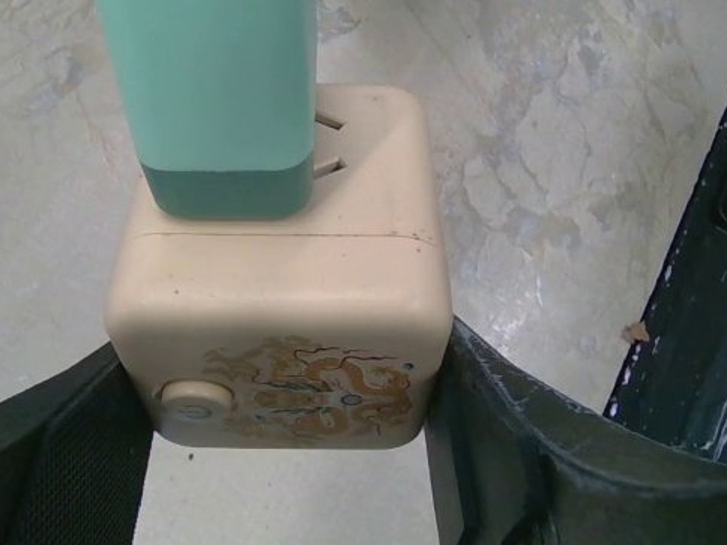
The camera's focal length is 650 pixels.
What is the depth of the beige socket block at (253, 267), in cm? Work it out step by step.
Actual size ≈ 5.2 cm
Opposite edges: (116, 267), (446, 267)
Size in the image = 446 − 116 = 330 px
Distance = focal length × actual size ÷ size in the image = 650 × 5.2 ÷ 330 = 10.2 cm
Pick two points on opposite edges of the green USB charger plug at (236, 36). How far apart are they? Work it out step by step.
Actual size ≈ 2.6 cm
Opposite edges: (105, 36), (314, 36)
Size in the image = 314 − 105 = 209 px
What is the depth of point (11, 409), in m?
0.090
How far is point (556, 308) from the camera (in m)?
0.368
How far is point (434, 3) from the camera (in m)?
0.411
